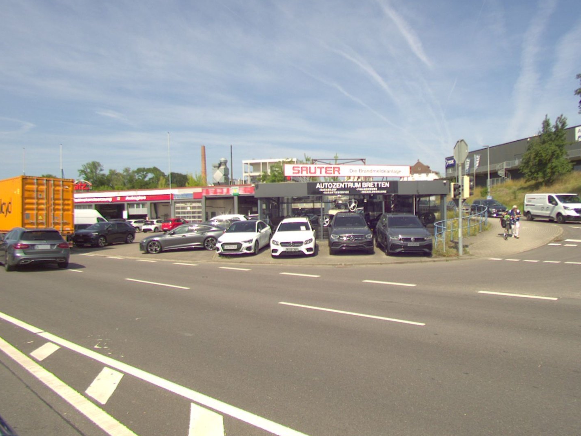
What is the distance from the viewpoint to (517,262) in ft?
44.9

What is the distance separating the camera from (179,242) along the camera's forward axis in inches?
821

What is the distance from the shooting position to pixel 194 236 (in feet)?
68.4

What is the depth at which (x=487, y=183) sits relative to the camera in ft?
249

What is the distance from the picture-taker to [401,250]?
15883 mm

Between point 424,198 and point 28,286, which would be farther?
point 424,198

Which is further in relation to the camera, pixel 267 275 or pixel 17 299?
pixel 267 275

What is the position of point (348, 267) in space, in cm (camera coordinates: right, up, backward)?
(216, -178, -1502)

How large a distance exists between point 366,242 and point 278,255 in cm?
363

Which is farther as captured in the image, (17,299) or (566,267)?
(566,267)

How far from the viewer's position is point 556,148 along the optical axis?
156 ft

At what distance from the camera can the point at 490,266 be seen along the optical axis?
13318 millimetres

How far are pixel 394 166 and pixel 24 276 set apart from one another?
19.6 m

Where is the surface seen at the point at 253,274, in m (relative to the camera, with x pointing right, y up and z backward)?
(-1.14, -1.75, -13.05)

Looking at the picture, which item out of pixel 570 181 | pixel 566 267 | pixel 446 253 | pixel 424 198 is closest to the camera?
pixel 566 267

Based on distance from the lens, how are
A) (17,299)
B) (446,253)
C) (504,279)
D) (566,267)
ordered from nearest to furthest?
(17,299), (504,279), (566,267), (446,253)

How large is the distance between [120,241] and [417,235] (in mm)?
21454

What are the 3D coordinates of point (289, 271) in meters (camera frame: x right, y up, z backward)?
(-0.01, -1.76, -13.81)

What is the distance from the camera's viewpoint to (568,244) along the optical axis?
54.5ft

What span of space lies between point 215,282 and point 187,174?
67658 millimetres

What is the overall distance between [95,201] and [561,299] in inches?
2330

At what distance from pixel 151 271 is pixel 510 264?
12.3 meters

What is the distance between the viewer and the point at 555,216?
25928mm
